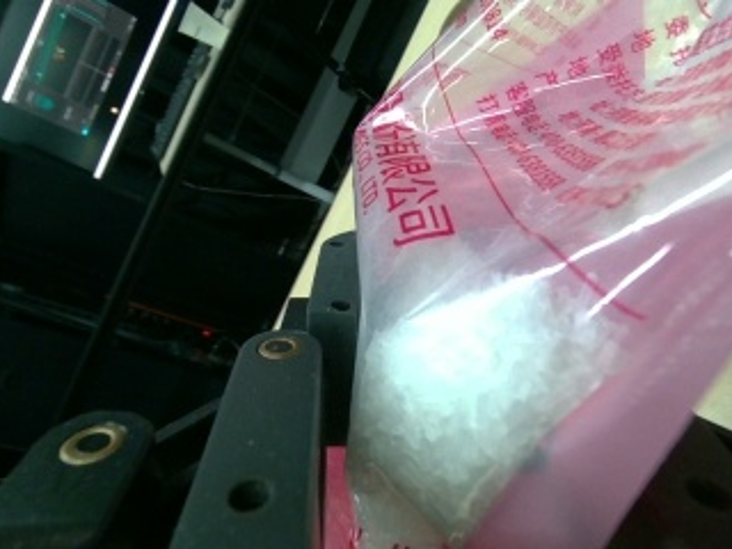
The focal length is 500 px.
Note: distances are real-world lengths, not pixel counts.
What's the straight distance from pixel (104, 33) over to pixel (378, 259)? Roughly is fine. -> 1.8 meters
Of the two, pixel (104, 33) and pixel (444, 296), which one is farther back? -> pixel (104, 33)
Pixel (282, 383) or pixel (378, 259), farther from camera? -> pixel (378, 259)
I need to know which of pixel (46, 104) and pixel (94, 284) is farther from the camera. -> pixel (94, 284)
